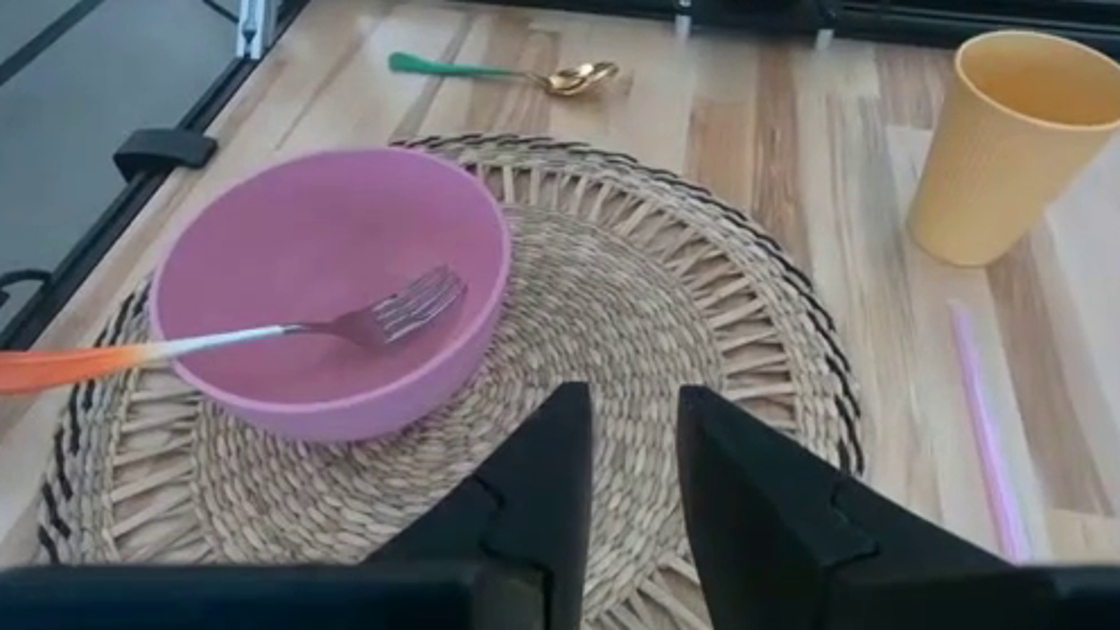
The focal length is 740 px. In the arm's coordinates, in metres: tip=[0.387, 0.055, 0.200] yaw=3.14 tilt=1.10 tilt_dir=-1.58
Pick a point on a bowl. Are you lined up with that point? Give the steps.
Bowl: pixel (328, 285)
Going straight down, the gripper lands: below the picture
Gap right in the picture: about -0.125 m
Gap up in the picture: about 0.187 m
Picture right, in the arm's axes = (cos(yaw), sin(yaw)) = (cos(3.14), sin(3.14)) = (-1.000, 0.002)
Picture up, in the arm's axes = (-sin(yaw), cos(yaw)) = (-0.002, -1.000)
Move = gap right * picture right + gap up * picture up = -0.125 * (-1.000, 0.002) + 0.187 * (-0.002, -1.000) = (0.125, -0.187) m
New position = tip + move = (0.387, 0.055) + (0.125, -0.187) = (0.512, -0.132) m
Length of the move = sqrt(0.125^2 + (-0.187)^2) = 0.225 m
Lined up (within 0.02 m)? 0.225 >= 0.02, so no
